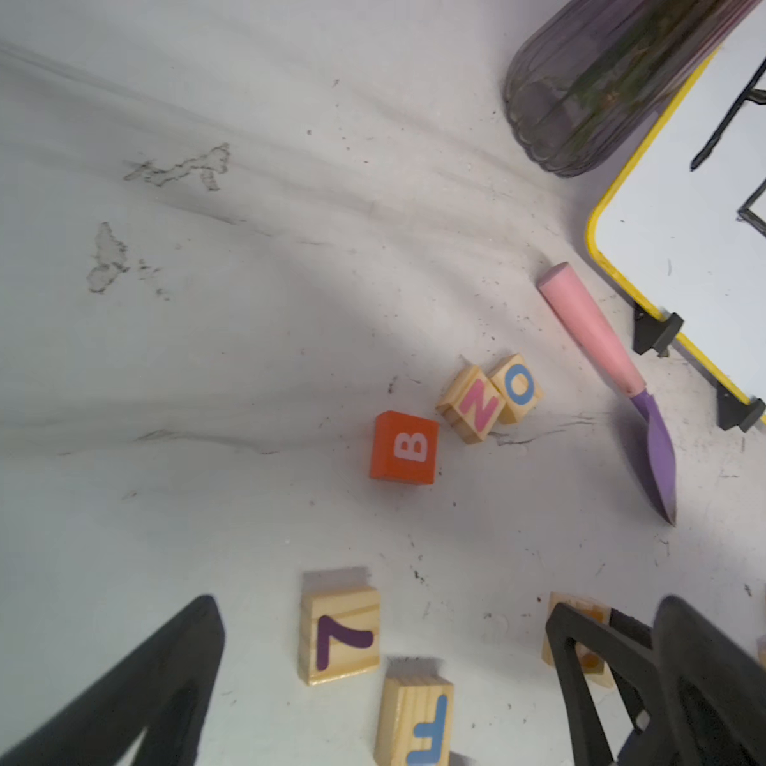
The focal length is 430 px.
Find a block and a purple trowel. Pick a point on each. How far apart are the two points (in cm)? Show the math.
Block: at (417, 698), depth ≈ 18.7 cm
Purple trowel: at (562, 288), depth ≈ 29.6 cm
Difference across the image ≈ 21.0 cm
Depth difference = 29.6 − 18.7 = 10.9 cm
Distance = √(difference across the image² + depth difference²) = √(21.0² + 10.9²) = 23.7 cm
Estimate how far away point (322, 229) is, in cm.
22.5
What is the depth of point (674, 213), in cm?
32.6
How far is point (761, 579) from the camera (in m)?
0.41
